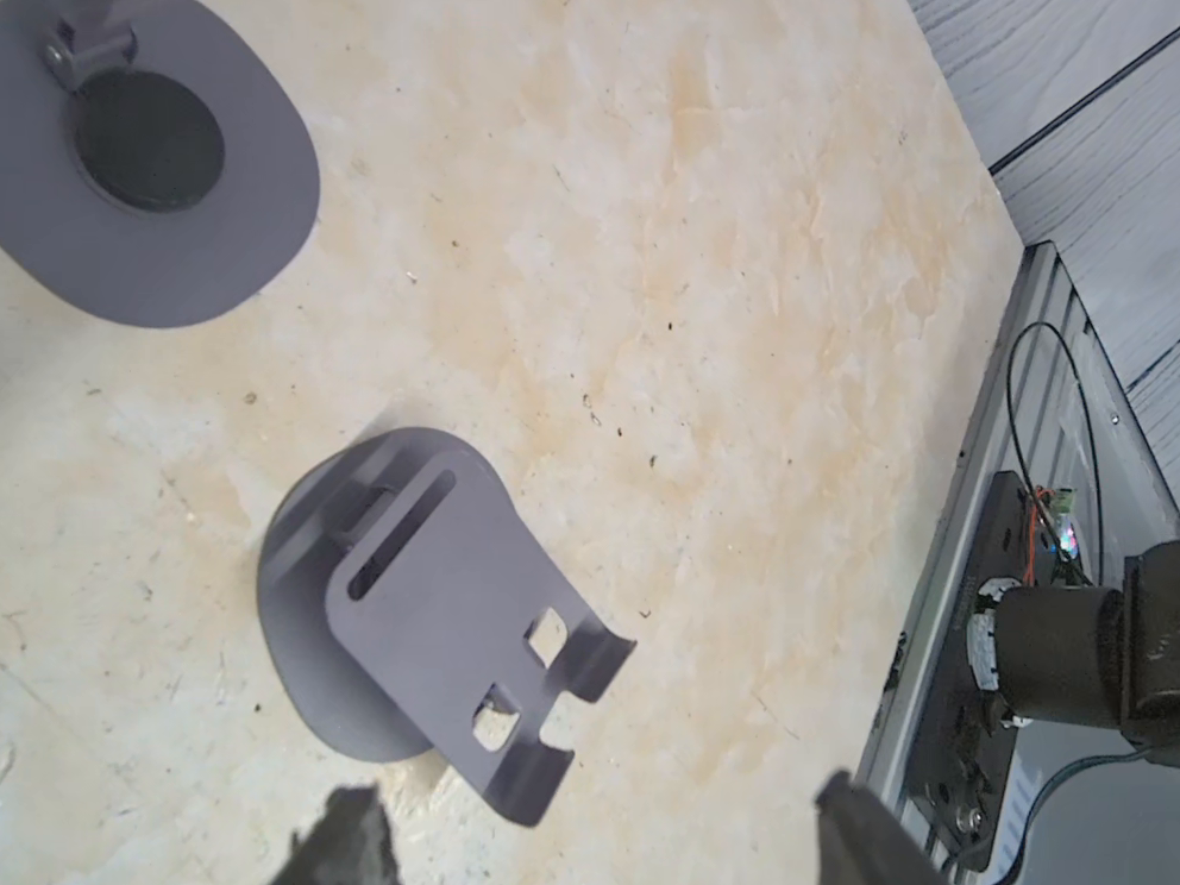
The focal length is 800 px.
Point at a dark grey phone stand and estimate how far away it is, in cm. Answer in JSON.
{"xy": [409, 587], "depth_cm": 21.2}
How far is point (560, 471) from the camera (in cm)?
27.6
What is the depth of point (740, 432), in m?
0.339
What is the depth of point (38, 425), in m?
0.180
